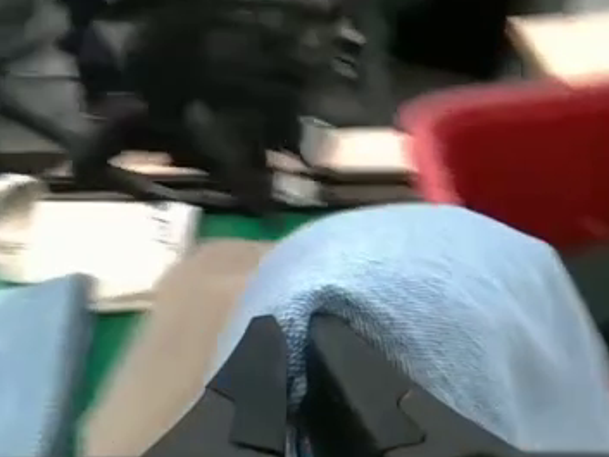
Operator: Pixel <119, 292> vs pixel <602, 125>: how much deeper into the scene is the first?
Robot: 12.2 cm
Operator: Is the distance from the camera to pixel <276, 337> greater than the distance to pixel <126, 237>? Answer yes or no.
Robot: no
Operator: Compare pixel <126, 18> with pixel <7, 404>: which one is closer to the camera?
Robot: pixel <126, 18>
